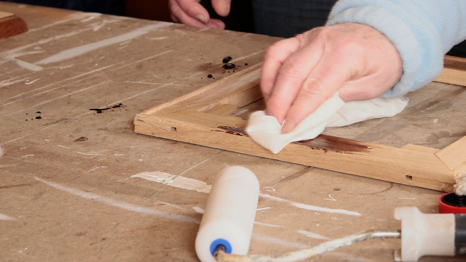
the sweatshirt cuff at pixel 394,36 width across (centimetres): 8.7
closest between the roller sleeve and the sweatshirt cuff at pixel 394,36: roller sleeve
